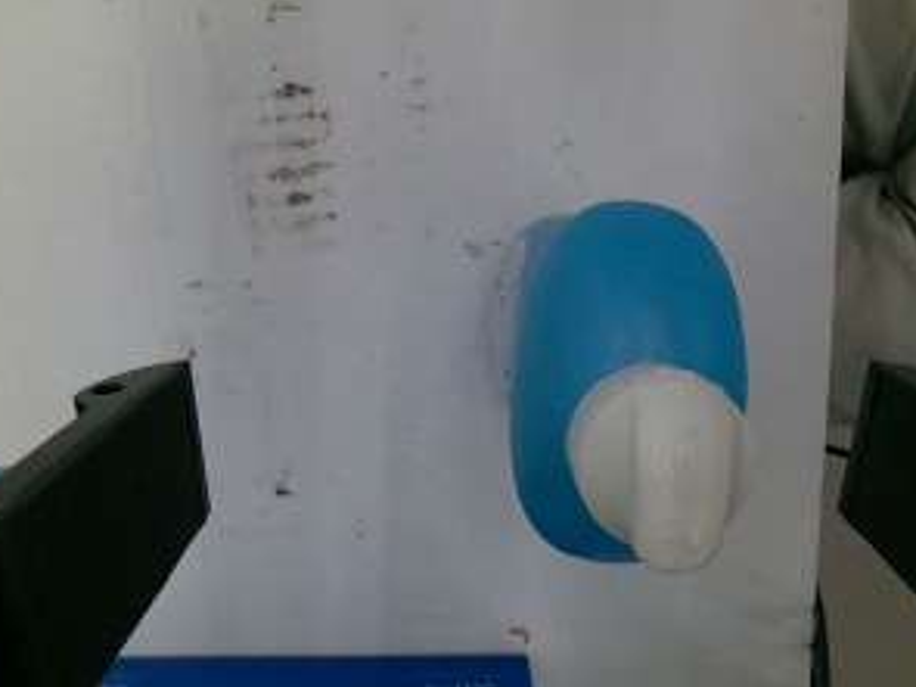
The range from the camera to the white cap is 115 mm.
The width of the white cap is 32 mm.
